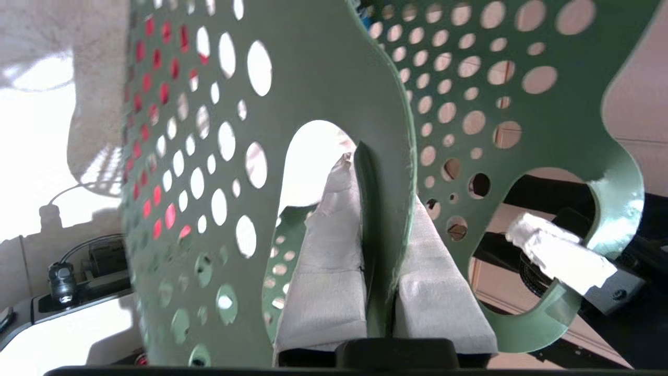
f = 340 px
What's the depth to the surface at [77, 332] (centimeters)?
42.9 centimeters
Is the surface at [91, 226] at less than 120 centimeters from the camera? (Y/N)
Y
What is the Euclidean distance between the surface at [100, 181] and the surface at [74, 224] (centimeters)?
9.0 centimeters
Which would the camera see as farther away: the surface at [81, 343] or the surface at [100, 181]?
the surface at [100, 181]
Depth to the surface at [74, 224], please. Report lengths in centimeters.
62.8 centimeters
